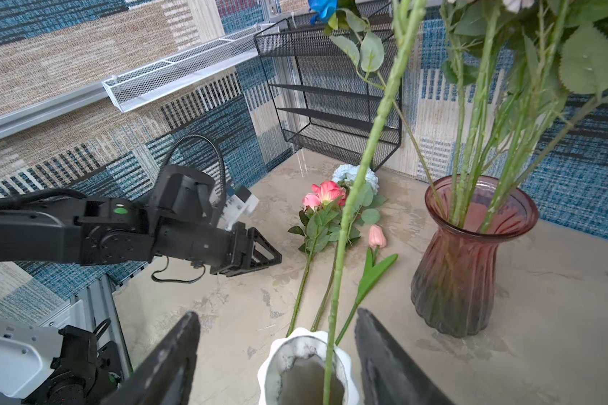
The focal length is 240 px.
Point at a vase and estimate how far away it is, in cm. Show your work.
Pixel: (456, 272)
Edge pixels: (425, 322), (494, 178)
Apparent size = sqrt((494 - 425)^2 + (322 - 178)^2) = 160 px
Actual size ≈ 22.4 cm
Distance from the camera = focal length * actual size / apparent size = 240 * 22.4 / 160 = 33.6 cm
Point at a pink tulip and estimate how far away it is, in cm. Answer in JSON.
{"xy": [376, 237], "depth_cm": 50.1}
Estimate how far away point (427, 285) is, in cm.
35.6
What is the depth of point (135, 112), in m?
0.600
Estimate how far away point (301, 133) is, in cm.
85.7
